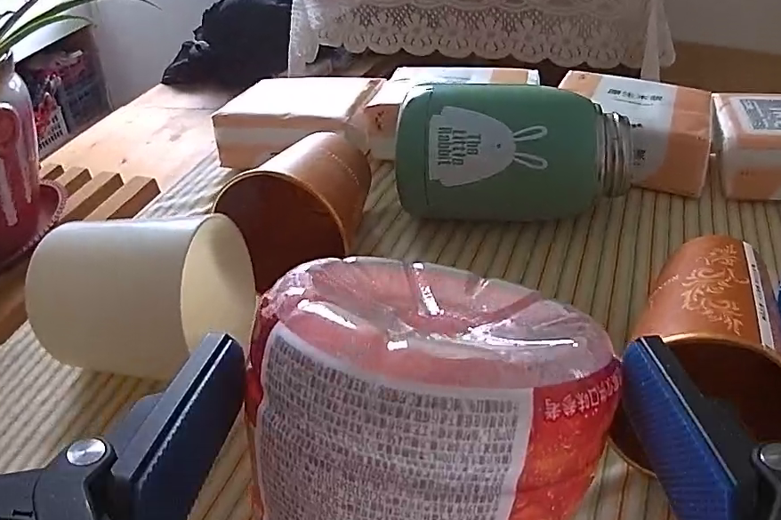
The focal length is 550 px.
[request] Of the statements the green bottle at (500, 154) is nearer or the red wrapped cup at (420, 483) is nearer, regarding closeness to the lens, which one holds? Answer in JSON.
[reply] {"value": "the red wrapped cup is nearer"}
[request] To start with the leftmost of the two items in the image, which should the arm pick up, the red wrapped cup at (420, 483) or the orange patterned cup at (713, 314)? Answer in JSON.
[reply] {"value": "the red wrapped cup"}
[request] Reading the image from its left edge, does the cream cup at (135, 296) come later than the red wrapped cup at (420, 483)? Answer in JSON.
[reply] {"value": "no"}
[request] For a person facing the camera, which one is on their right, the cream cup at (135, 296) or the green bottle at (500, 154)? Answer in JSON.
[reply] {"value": "the cream cup"}
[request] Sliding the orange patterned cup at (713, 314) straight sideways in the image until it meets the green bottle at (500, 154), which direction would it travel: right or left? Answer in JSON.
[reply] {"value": "left"}
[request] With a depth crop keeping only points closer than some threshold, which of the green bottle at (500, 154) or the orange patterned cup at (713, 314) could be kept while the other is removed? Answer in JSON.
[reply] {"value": "the orange patterned cup"}
